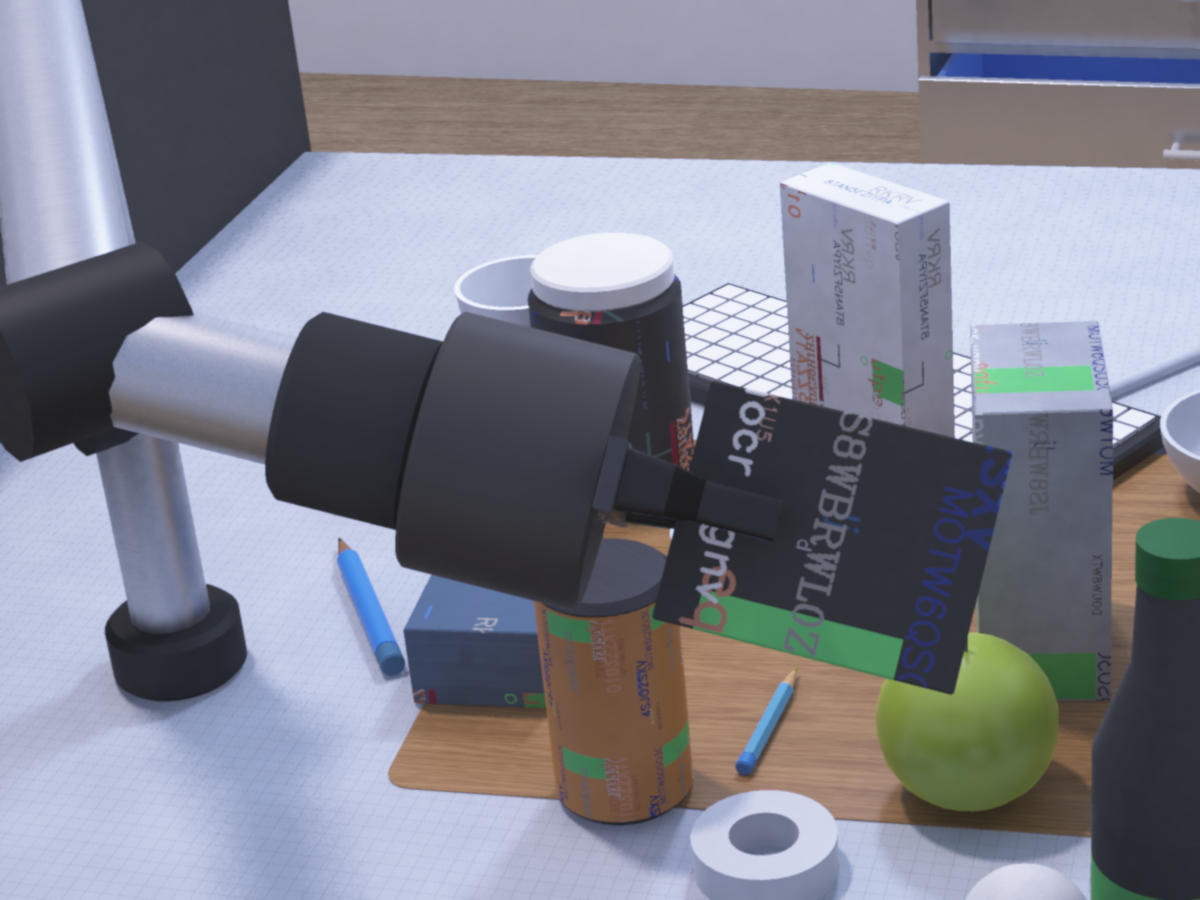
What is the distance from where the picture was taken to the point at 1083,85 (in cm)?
282.6

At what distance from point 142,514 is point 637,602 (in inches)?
11.50

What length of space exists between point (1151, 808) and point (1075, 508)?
0.267m

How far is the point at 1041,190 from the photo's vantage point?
176.9 centimetres

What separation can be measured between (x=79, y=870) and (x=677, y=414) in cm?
43.8

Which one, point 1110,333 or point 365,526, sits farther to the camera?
point 1110,333

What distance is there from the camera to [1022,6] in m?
2.890

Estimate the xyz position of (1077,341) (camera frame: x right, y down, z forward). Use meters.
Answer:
(0.233, -0.053, 1.168)

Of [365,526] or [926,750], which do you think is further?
[365,526]

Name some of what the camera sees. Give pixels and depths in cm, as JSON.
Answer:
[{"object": "pencil", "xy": [766, 725], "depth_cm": 117.0}, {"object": "can", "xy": [616, 693], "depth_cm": 108.3}]

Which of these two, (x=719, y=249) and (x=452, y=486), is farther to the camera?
(x=719, y=249)

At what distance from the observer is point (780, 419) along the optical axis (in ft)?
2.399

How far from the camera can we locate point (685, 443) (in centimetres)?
138.9

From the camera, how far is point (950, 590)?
72.0 centimetres

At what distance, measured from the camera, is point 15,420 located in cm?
74.4

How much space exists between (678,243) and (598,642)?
28.09 inches

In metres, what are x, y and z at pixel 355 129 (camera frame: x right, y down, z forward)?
(-0.398, -0.522, 3.896)

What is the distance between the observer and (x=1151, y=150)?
2835 millimetres
